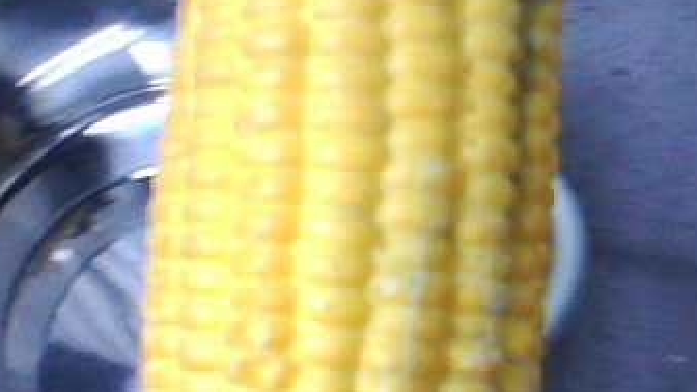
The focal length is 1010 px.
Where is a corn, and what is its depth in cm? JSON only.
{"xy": [349, 241], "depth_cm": 9.4}
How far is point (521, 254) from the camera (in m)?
0.10
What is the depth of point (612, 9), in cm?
43.1
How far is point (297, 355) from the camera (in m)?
0.10
